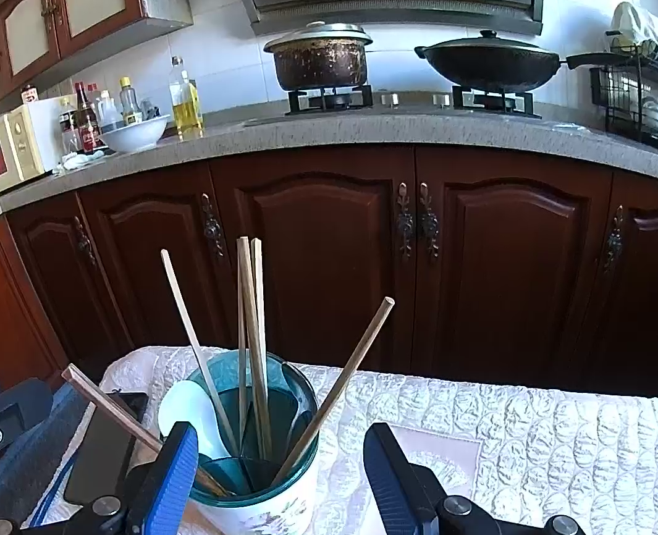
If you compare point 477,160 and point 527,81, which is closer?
point 477,160

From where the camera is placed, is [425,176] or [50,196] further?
[50,196]

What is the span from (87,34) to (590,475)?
1.496m

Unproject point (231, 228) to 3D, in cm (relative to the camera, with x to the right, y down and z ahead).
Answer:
(-20.2, -8.6, 78.8)

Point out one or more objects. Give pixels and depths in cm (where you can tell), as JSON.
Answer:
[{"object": "white spoon", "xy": [186, 413]}, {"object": "holder", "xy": [272, 515], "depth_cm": 21.8}, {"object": "white quilted cloth", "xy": [550, 453], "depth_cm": 29.6}]

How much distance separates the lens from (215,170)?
2.391 ft

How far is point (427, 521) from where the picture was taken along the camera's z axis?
67mm

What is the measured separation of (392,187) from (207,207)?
37.8 centimetres

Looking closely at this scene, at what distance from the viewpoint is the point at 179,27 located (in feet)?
3.493

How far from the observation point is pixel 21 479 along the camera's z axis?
0.781m

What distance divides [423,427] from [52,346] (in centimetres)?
131.5

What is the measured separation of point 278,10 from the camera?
3.248 feet

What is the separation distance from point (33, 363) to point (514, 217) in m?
1.454

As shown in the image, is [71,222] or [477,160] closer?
[477,160]

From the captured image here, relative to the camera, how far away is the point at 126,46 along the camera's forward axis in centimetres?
109.4

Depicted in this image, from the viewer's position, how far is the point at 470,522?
6.6 centimetres

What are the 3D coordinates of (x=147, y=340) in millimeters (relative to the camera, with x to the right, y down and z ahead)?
(-522, 202, 1002)

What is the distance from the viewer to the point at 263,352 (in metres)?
0.283
